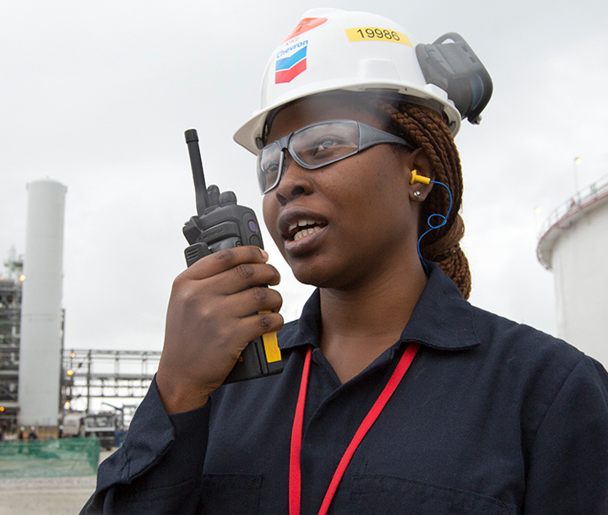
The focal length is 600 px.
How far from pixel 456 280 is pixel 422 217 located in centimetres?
40

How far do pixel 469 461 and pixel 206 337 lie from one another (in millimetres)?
797

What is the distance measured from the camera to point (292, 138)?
2.10 metres

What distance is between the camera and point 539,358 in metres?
1.72

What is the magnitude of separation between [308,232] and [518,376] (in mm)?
790

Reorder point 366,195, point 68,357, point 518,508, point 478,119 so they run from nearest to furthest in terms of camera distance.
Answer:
point 518,508
point 366,195
point 478,119
point 68,357

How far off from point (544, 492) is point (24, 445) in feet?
69.8

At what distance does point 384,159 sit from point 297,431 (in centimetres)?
95

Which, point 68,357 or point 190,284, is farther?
point 68,357

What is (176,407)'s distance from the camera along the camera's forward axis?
1784mm

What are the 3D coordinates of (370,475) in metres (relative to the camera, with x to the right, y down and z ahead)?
(0.18, 0.59, 1.63)

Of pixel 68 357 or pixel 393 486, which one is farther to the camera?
pixel 68 357

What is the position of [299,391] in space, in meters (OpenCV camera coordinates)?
(-0.02, 0.45, 2.03)

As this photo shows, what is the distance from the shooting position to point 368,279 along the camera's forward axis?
2104 millimetres

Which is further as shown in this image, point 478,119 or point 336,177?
point 478,119

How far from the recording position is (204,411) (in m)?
1.80

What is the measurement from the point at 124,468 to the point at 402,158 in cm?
136

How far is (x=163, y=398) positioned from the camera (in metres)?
1.81

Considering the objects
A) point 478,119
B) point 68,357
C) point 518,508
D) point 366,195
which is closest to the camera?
point 518,508

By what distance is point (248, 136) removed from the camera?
280cm

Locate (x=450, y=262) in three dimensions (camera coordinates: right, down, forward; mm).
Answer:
(628, 20, 2580)

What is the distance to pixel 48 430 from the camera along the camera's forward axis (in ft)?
119

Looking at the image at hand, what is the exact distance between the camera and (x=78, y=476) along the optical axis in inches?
685
